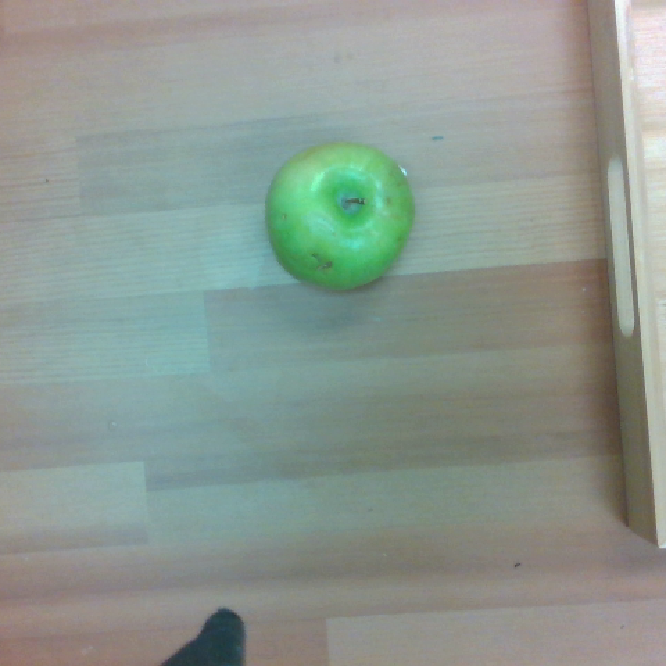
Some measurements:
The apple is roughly seven centimetres across.
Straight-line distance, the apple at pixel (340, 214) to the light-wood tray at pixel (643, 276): fourteen centimetres.
